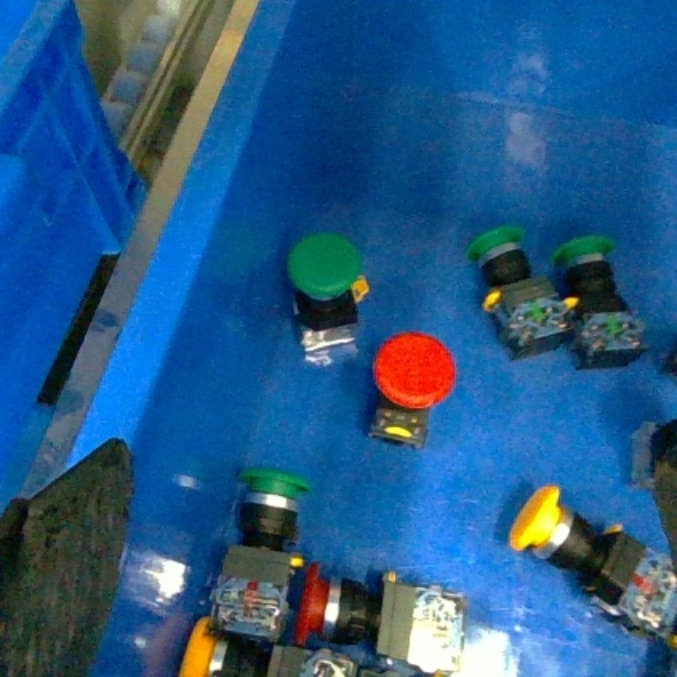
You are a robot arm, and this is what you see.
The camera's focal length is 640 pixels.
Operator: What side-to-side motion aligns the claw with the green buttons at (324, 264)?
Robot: left by 1.0 centimetres
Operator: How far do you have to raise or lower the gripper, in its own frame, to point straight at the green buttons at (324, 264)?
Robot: down by 7.0 centimetres
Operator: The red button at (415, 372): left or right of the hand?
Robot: right
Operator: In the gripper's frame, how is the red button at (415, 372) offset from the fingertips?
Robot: right by 3.3 centimetres, then down by 10.1 centimetres, then forward by 17.2 centimetres
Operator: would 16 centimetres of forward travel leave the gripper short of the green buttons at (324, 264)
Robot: yep
